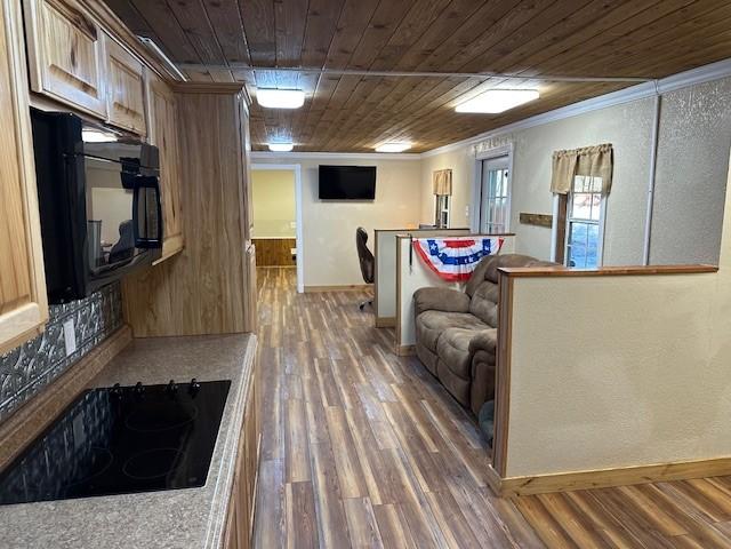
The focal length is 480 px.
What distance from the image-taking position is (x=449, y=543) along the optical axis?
2.20 m

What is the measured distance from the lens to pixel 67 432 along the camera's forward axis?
1.48 meters

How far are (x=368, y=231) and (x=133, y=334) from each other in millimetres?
6219

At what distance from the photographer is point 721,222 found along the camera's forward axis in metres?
2.85

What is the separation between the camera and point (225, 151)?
227 cm

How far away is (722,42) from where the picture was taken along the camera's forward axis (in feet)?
7.95

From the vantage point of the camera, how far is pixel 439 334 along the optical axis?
4023mm

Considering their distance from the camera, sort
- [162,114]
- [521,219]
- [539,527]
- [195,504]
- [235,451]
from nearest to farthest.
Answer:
[195,504], [235,451], [162,114], [539,527], [521,219]

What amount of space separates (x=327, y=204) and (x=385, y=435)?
214 inches

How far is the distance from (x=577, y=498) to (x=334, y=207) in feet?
20.6

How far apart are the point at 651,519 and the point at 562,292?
1182 mm

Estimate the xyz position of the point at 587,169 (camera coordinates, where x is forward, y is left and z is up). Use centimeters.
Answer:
(397, -182, 86)

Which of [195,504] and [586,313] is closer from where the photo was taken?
[195,504]

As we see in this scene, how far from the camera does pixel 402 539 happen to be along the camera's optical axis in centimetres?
223

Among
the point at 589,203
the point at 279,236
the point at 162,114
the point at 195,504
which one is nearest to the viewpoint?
the point at 195,504

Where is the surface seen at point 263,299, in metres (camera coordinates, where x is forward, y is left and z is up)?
(7.54, 1.59, -0.38)

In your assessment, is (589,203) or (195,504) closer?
(195,504)

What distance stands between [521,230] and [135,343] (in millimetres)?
3972

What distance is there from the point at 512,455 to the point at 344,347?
275cm

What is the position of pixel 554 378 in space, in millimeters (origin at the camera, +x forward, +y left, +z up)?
(2504, -978, -535)

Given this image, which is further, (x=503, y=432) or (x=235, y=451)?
(x=503, y=432)

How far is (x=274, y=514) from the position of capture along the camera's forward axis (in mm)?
2404

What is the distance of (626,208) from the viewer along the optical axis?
3641 millimetres
